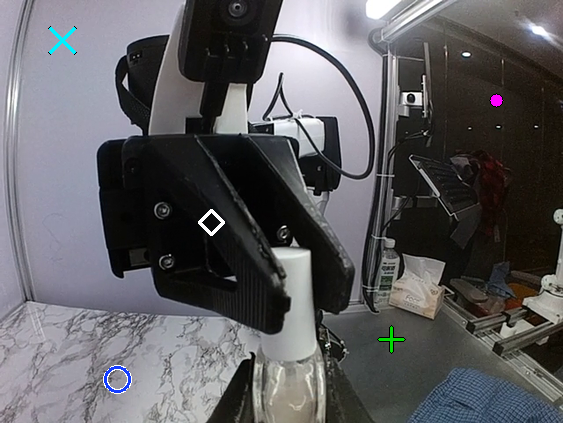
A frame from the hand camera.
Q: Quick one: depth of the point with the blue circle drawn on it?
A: 426 mm
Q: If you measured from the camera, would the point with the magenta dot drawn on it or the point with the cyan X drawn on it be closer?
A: The point with the cyan X drawn on it
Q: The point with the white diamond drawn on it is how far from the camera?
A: 88 mm
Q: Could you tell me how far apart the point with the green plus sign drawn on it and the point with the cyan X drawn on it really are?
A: 1138 mm
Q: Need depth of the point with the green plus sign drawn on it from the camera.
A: 626 mm
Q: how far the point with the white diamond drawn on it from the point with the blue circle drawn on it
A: 533 mm
